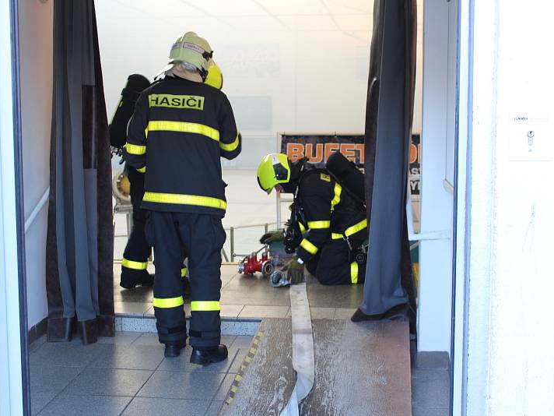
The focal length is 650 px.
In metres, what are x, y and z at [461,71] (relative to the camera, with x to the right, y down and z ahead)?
(0.56, -0.41, 1.96)

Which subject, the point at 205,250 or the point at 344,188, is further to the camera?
the point at 344,188

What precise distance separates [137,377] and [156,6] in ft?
18.0

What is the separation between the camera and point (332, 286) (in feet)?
18.4

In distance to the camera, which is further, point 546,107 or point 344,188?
point 344,188

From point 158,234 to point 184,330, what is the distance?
0.70 metres

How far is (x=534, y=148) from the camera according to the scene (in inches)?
75.6

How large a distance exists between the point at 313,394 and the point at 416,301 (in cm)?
156

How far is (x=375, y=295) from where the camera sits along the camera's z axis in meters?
4.24

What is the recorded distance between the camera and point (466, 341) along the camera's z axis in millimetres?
2015

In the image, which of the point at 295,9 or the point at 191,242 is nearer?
the point at 191,242

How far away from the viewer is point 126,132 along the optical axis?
5274 mm

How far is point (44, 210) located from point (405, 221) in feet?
8.56

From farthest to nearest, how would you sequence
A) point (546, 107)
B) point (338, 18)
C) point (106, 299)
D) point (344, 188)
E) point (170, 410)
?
point (338, 18)
point (344, 188)
point (106, 299)
point (170, 410)
point (546, 107)

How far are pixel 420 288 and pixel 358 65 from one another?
14.9ft

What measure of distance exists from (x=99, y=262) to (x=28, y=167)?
0.84m

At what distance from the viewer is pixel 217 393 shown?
3855 millimetres

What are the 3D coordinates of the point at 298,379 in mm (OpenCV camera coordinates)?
(110, 883, 3339)

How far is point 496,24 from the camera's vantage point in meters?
1.90

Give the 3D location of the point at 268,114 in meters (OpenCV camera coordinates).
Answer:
(-0.10, -1.19, 8.28)

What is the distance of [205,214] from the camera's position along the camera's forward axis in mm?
4049

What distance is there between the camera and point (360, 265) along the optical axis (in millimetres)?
5712

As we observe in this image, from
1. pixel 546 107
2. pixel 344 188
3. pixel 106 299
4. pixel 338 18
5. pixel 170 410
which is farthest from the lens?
pixel 338 18
